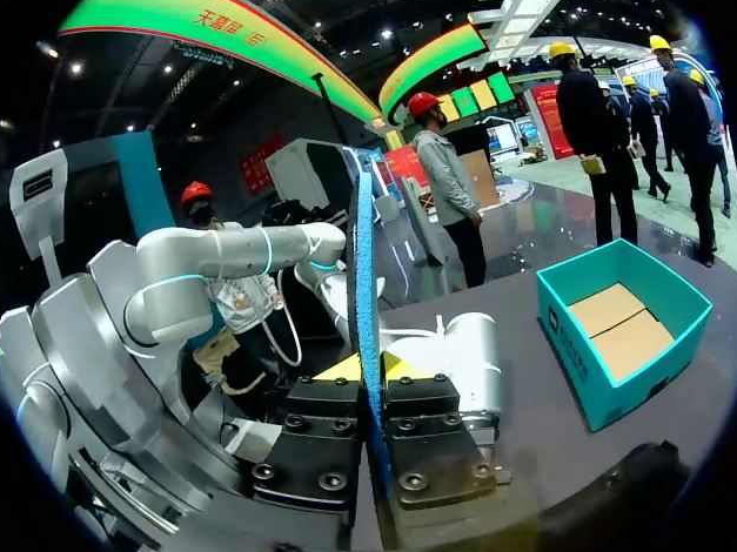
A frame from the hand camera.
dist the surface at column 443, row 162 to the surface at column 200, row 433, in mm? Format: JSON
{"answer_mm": 1799}

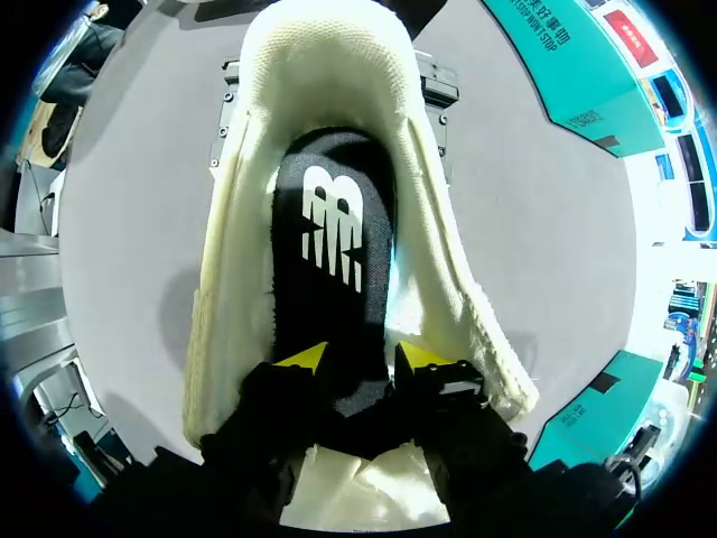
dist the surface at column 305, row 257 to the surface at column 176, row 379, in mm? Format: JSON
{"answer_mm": 169}

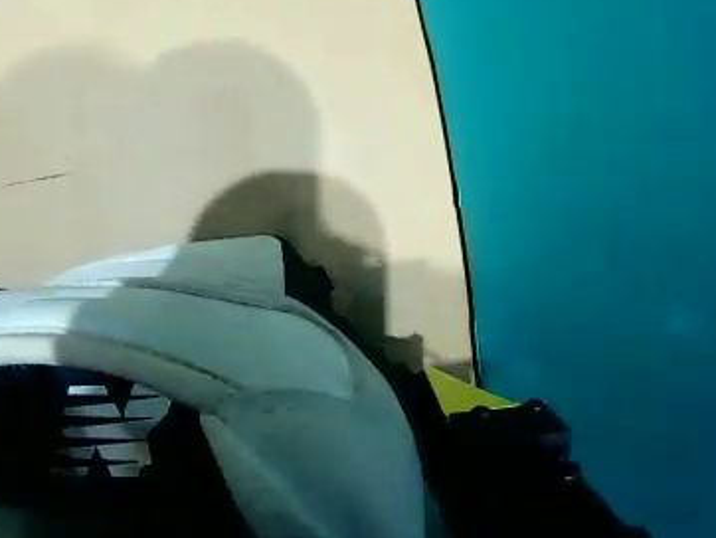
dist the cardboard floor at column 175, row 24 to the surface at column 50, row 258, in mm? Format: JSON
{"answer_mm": 102}

